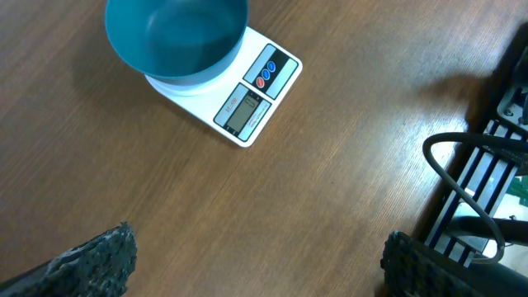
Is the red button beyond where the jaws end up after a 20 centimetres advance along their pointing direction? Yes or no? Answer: Yes.
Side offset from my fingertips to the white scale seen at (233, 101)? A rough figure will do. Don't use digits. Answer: Left by four centimetres.
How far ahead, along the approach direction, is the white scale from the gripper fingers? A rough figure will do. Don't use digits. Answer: Thirty centimetres.
